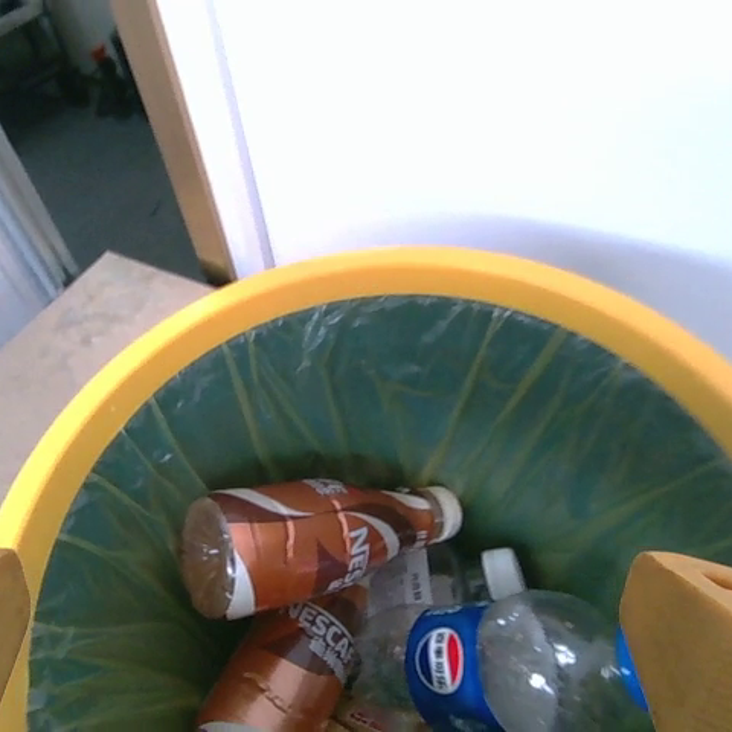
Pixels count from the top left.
I need to move sideways to line up with the white cap @ (443, 496), and the move is 7.0 centimetres to the right.
The planar move that aligns the end effector with the blue-capped bottle @ (525, 662) is 8.0 centimetres to the right and 14.0 centimetres down.
Ignoring sideways offset, the blue-capped bottle @ (525, 662) is ahead of the fingertips along the gripper's pointing direction by 9.0 centimetres.
